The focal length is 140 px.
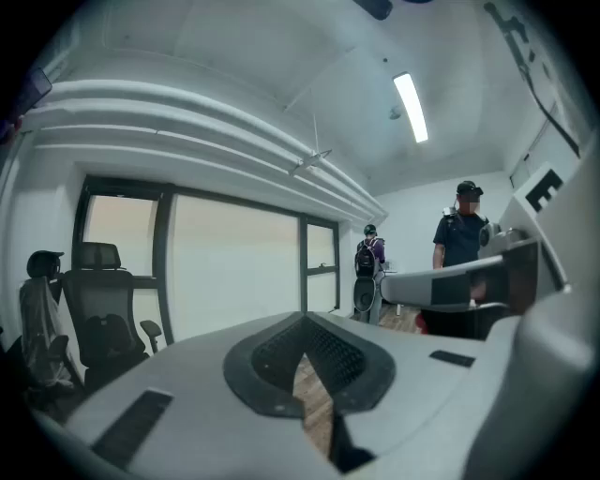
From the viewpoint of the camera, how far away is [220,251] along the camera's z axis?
139.7cm

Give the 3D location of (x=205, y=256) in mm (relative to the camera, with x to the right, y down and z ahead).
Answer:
(-982, 160, 1289)

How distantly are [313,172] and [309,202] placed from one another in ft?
1.61

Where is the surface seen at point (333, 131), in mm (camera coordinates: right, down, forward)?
(539, -1857, 2028)

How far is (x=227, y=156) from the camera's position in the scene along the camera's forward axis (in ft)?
3.64

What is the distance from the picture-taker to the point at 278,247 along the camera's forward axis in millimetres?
1905

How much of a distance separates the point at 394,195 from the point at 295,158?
270.4 cm

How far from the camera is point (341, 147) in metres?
2.42

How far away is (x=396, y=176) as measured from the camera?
2.79 meters

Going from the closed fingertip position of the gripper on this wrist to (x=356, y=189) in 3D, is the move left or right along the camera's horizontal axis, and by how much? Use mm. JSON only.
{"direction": "right", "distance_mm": 743}

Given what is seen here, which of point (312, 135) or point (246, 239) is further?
point (312, 135)

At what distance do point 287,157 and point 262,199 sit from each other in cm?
60.0

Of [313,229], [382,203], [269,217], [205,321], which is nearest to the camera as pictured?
[205,321]

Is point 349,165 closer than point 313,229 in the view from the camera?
No

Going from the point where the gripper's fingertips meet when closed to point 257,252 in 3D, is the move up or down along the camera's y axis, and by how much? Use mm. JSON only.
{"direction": "down", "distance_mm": 92}

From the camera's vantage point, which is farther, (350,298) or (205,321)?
(350,298)

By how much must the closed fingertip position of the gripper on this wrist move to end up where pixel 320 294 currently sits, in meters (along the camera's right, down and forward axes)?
(0.316, 0.889, 2.253)

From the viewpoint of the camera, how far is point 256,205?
66.37 inches

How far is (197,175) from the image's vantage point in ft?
3.27

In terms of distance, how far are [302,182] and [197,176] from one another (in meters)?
1.14

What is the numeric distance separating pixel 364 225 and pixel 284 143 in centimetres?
264.1

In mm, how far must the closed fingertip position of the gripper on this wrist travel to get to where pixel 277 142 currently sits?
1218

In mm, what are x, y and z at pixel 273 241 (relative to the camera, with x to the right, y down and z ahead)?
(-374, 8, 1851)

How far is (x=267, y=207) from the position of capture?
5.892ft

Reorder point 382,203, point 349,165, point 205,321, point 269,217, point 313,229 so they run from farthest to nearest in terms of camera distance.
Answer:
point 382,203 > point 349,165 > point 313,229 > point 269,217 > point 205,321

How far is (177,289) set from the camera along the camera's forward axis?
3.498 ft

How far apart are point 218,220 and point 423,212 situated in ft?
11.81
